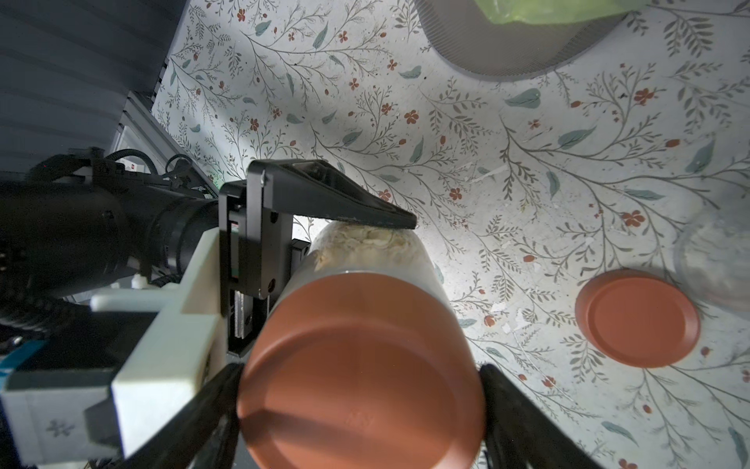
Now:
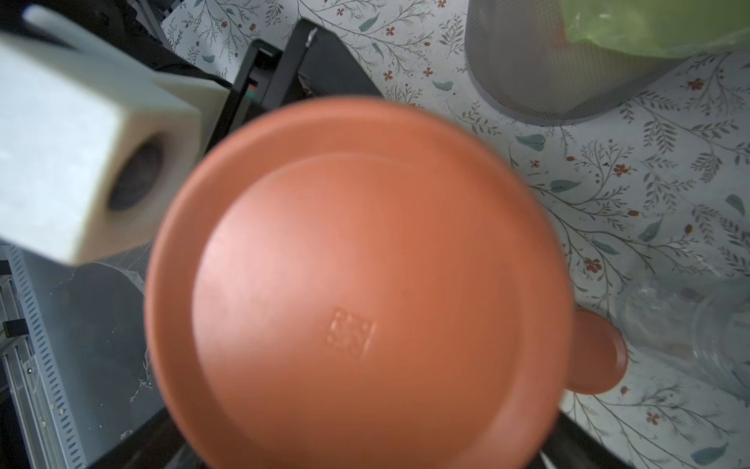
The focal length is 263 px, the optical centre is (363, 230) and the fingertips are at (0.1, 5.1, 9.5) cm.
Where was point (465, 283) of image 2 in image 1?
out of view
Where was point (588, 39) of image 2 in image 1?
[516, 20]
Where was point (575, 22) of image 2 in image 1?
[494, 8]
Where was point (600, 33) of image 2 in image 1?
[524, 13]
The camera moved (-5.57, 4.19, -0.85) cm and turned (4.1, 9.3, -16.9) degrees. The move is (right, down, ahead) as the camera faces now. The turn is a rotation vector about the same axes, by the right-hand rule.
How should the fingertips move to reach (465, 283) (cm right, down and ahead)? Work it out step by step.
Match in image 1: out of view, so can't triangulate
Estimated depth ≈ 5.1 cm
Right of the camera = (x - centre x) * depth / focal length = (465 - 363) * 5.1 / 263 = 2.0 cm
Down from the camera = (y - centre y) * depth / focal length = (283 - 230) * 5.1 / 263 = 1.0 cm
Offset = (right, down, depth) - fingertips = (2.0, 1.0, 5.1) - (0.1, 5.1, 9.5) = (1.9, -4.1, -4.4) cm
Would the fingertips close on that exact spot? no
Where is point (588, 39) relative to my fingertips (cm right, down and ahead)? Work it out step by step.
Match in image 1: (516, 20)
Lens distortion: small
Without the rotation = (516, 20) rotated by (-4.1, -9.3, 16.9) degrees = (502, 105)
Parallax in x = 502 - 588 = -86 px
Pixels from centre = 502 - 363 = 139 px
Depth = (focal length * move right - pixels from centre * move ahead) / parallax = (263 * (-5.57) - 139 * (-0.85)) / (-86) = (-1464.91 - (-118.15)) / (-86) = -1346.76 / (-86) = 15.7 cm
Right of the camera ≈ 13.5 cm
Down from the camera ≈ -10.7 cm
Offset = (right, down, depth) - fingertips = (13.5, -10.7, 15.7) - (0.1, 5.1, 9.5) = (13.4, -15.8, 6.2) cm
Would the fingertips close on that exact spot? no
